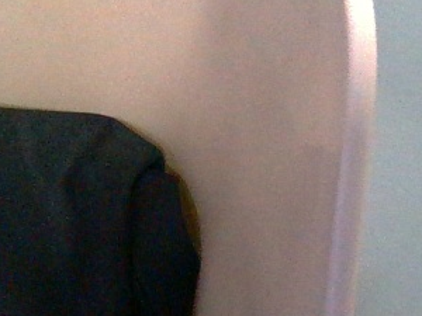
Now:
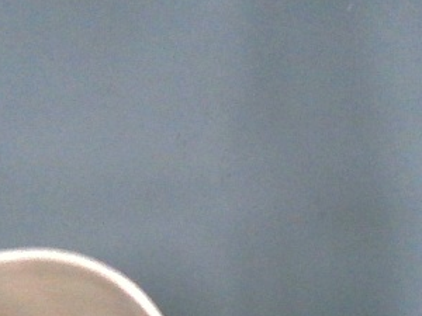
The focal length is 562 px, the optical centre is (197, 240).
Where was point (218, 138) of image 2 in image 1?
out of view
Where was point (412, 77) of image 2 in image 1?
out of view
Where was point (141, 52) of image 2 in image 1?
out of view
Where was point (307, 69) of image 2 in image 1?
out of view
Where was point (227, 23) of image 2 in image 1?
out of view
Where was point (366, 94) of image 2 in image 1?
out of view
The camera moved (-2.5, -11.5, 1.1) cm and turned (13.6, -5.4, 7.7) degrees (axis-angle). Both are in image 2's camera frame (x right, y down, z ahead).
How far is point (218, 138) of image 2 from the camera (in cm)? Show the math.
Match in image 1: out of view, so can't triangulate
Depth by eye ≈ 46.9 cm
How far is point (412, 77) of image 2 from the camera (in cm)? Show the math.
Match in image 1: out of view, so can't triangulate
Depth by eye ≈ 49.2 cm
